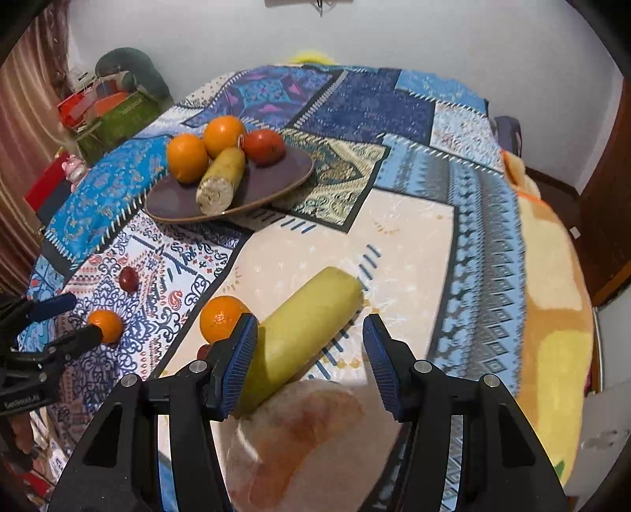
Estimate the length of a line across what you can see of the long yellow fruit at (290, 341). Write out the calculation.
True size ≈ 3.4 cm
Opposite edges: (268, 317), (308, 361)
Size in the image = √((308 - 268)² + (361 - 317)²) = 59 px
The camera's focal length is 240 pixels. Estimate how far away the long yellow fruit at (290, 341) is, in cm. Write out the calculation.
Depth = focal length · true size / size in the image = 240 · 3.4 / 59 = 13.8 cm
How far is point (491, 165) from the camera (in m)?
0.267
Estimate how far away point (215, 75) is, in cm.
100.0
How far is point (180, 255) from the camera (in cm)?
20.0
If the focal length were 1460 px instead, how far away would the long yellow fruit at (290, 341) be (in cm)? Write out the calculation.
Depth = focal length · true size / size in the image = 1460 · 3.4 / 59 = 84.1 cm
